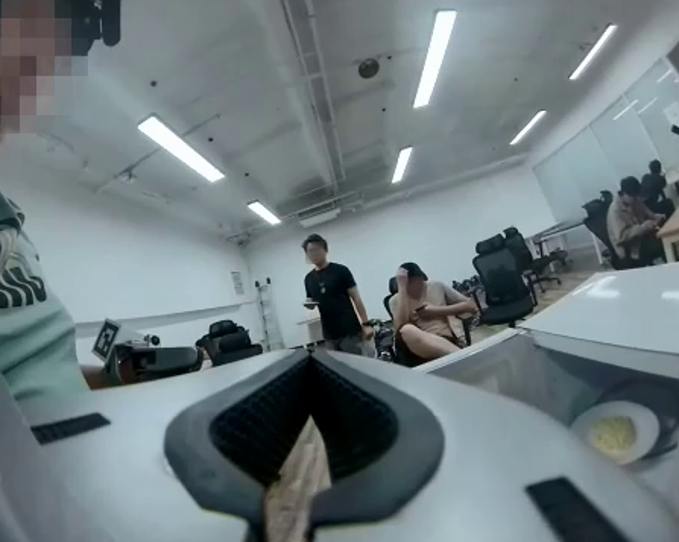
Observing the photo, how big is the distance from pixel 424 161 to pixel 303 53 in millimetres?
3907

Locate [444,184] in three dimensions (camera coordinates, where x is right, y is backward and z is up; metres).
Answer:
(2.448, -4.859, 1.929)

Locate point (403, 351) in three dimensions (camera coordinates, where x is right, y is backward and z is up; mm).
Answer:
(391, -1379, -494)

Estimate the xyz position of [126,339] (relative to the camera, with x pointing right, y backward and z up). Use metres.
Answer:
(-0.311, -0.258, -0.113)

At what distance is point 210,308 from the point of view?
3.803m

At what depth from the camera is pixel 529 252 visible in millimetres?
3294

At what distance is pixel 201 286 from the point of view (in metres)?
3.725

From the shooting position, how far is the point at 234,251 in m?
5.244

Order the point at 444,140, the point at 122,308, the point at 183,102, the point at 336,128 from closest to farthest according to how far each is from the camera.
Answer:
the point at 183,102 < the point at 122,308 < the point at 336,128 < the point at 444,140

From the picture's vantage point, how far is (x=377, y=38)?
1.836m

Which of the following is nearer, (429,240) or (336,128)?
(336,128)

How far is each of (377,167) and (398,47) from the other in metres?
2.844

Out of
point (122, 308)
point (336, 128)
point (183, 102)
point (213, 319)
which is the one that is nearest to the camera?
point (183, 102)

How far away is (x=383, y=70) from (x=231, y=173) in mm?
2725

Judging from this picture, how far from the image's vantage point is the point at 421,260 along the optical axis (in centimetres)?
490.6

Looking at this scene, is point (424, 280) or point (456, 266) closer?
point (424, 280)

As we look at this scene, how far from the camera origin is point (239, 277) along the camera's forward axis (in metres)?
5.140

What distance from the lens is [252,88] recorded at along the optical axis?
6.235 feet

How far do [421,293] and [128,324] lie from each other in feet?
10.486

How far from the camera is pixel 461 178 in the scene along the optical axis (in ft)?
15.626

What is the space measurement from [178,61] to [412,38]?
263.4 centimetres

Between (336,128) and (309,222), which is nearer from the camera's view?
(336,128)

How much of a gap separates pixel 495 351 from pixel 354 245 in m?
4.867
